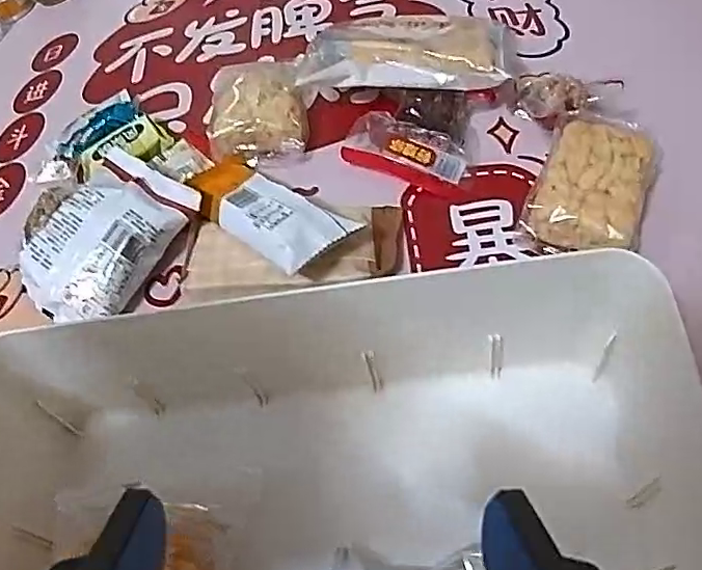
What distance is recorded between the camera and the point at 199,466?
0.31 metres

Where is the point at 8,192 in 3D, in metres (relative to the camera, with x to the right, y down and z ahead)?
(-0.278, -0.080, 0.463)

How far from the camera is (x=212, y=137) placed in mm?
406

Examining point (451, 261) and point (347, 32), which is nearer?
point (451, 261)

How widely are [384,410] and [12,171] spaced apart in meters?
0.38

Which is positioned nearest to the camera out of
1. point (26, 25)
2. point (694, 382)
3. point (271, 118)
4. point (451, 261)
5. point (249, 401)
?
point (694, 382)

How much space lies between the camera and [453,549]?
26.5 cm

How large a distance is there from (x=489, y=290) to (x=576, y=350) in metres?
0.07

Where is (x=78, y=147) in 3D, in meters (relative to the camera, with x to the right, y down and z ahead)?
(-0.206, -0.108, 0.447)

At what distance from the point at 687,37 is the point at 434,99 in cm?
23.8

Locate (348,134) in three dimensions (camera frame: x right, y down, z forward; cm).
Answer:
(-0.1, -10.3, 42.5)

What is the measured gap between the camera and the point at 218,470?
11.97 inches

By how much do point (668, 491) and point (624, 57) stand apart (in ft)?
1.11

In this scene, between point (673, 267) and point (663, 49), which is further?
point (663, 49)

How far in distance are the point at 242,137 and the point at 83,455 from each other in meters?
0.22

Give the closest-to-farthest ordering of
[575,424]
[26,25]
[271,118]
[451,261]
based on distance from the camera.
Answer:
[575,424]
[451,261]
[271,118]
[26,25]

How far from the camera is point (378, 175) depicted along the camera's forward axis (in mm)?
400

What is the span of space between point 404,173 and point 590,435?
0.19 meters

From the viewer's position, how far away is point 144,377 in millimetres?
303

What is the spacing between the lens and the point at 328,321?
0.27 metres

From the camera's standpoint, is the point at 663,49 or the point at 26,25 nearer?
the point at 663,49

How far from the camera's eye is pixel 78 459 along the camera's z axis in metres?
0.32

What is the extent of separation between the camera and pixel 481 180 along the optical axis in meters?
0.38
